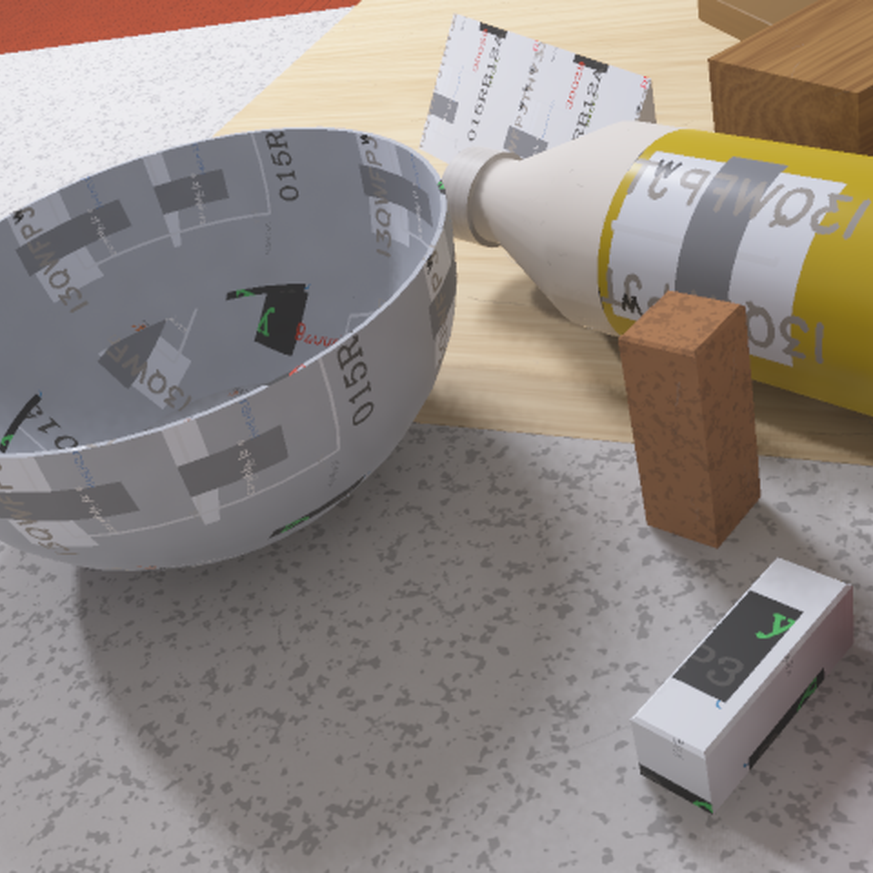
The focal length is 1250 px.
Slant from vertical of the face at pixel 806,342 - 4°
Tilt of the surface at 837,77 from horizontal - 1°
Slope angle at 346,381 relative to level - 87°
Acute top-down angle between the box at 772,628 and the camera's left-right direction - 48°
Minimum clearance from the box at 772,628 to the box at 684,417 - 24 millimetres
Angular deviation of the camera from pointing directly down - 54°
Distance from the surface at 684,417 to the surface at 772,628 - 50 millimetres
